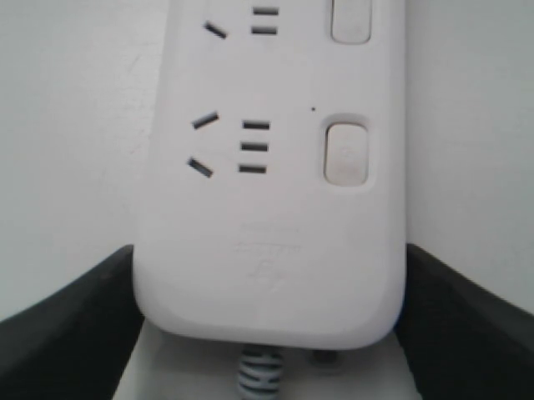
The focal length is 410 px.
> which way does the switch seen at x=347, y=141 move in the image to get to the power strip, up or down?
Down
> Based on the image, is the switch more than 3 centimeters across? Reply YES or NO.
NO
